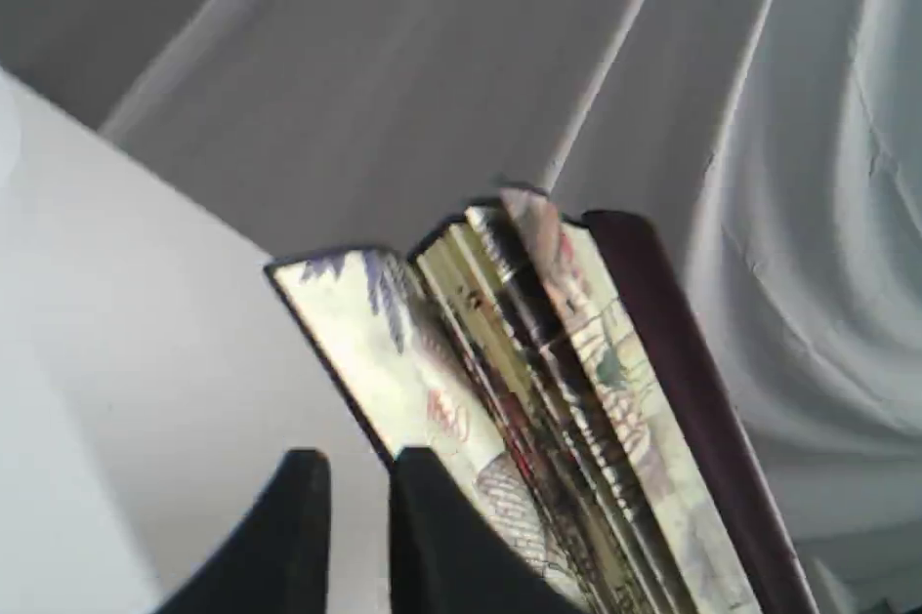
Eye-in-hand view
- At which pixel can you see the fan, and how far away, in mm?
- (568,390), 270 mm
